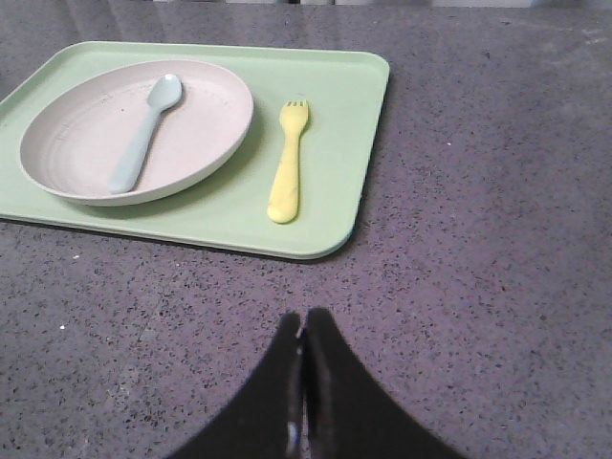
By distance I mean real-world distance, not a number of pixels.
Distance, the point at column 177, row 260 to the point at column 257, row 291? 2.6 inches
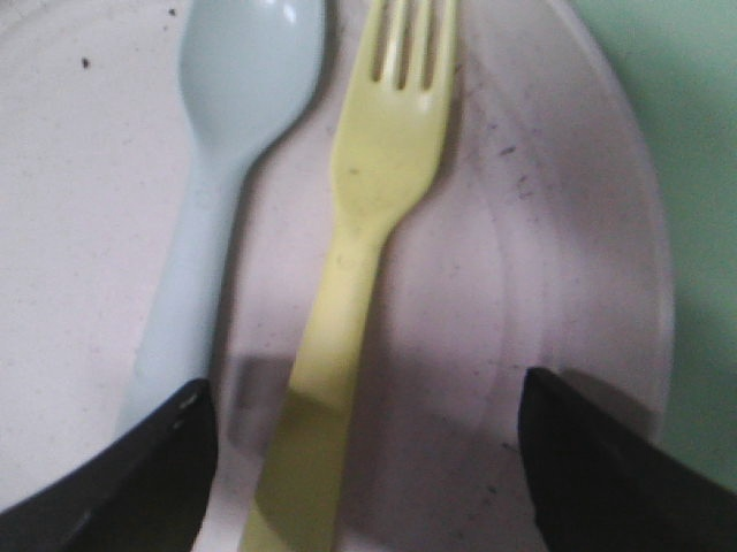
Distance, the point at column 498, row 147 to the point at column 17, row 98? 4.5 inches
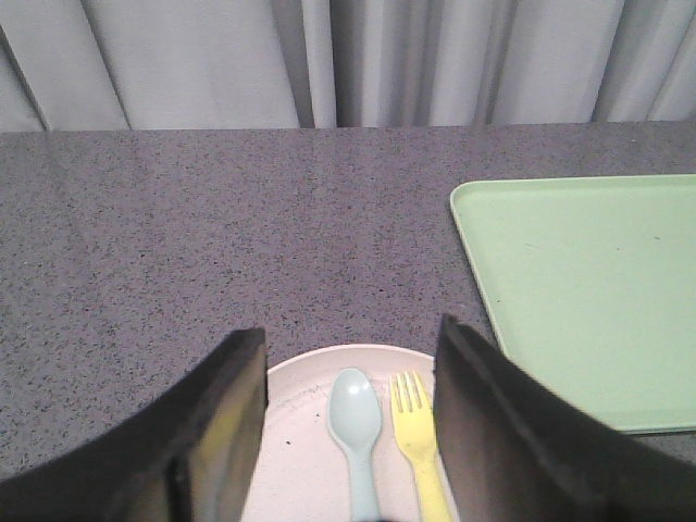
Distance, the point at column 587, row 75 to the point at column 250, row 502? 22.1 inches
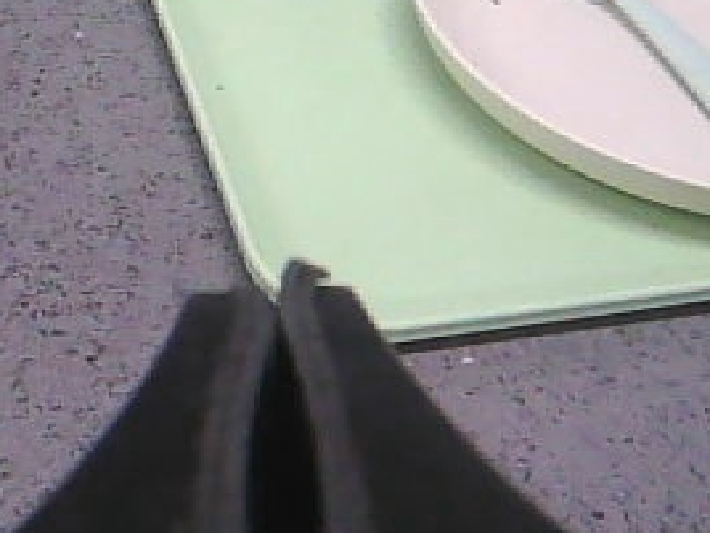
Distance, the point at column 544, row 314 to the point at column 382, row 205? 2.5 inches
